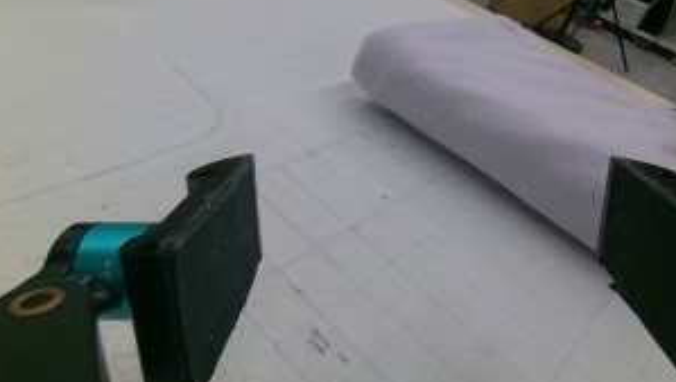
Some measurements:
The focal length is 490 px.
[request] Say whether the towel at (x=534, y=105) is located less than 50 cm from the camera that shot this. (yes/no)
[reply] Yes.
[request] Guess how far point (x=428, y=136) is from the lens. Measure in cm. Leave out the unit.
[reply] 26.4
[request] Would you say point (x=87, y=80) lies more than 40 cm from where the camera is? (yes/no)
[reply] No.
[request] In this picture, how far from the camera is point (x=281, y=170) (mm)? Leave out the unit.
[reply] 230
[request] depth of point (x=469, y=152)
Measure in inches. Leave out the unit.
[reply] 9.7
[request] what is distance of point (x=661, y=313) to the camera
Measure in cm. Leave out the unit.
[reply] 7.6
